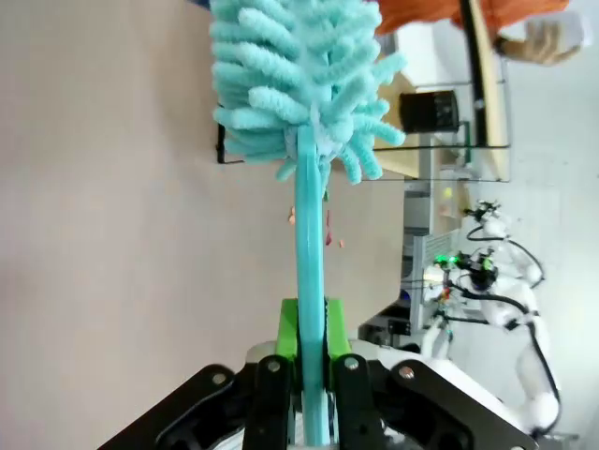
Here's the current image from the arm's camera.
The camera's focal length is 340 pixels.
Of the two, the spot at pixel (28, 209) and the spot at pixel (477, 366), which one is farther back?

spot at pixel (477, 366)

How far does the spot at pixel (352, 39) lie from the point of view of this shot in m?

0.12

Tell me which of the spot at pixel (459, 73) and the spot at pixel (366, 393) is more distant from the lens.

spot at pixel (459, 73)

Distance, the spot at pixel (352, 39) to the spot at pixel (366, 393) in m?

0.13

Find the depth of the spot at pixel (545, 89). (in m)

2.69

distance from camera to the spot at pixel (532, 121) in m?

2.85

